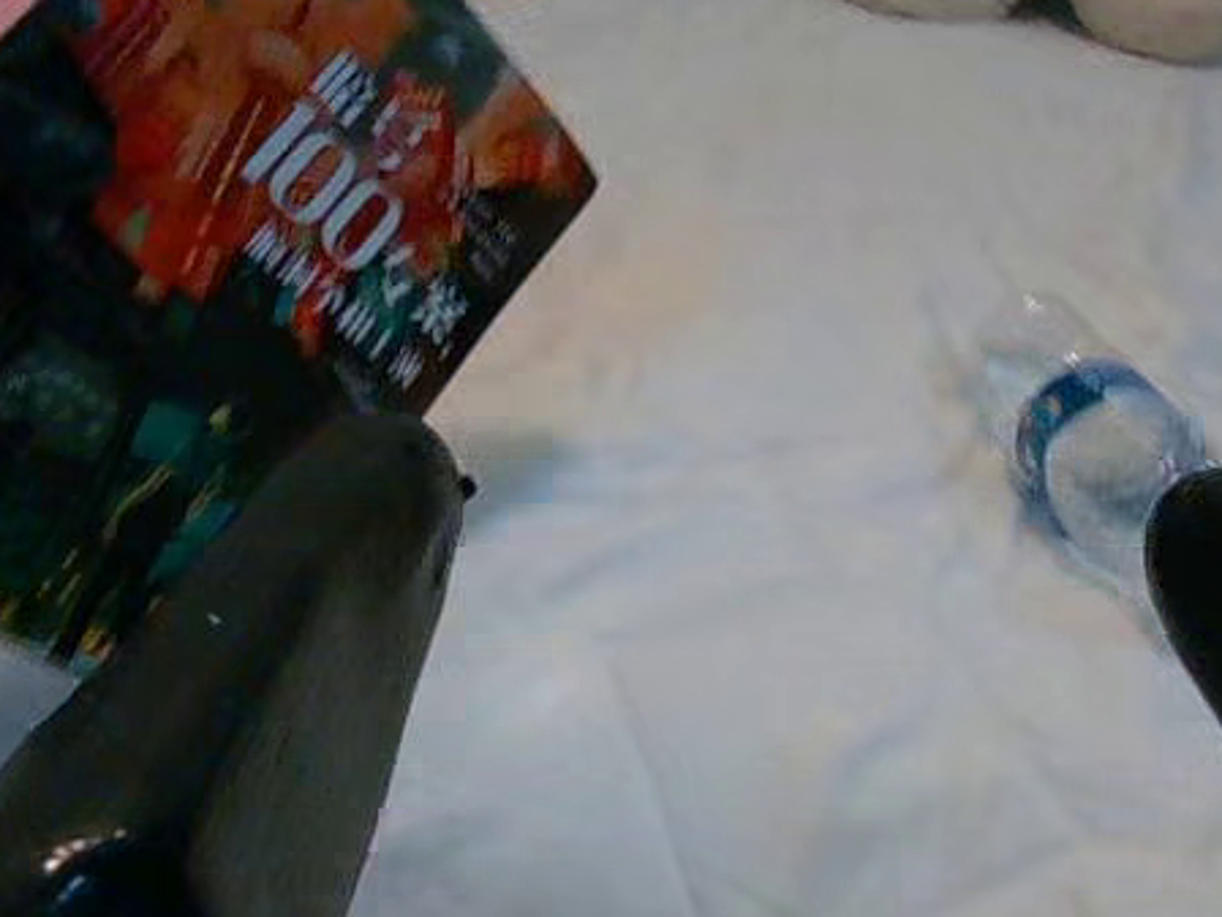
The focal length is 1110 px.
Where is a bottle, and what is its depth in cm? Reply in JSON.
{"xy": [1092, 442], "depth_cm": 41.1}
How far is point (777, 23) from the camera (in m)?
1.036
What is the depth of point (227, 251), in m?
0.279
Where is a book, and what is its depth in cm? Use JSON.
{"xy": [336, 186], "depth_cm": 29.6}
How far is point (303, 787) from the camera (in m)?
0.070
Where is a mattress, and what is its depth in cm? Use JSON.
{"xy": [790, 771], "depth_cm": 33.2}
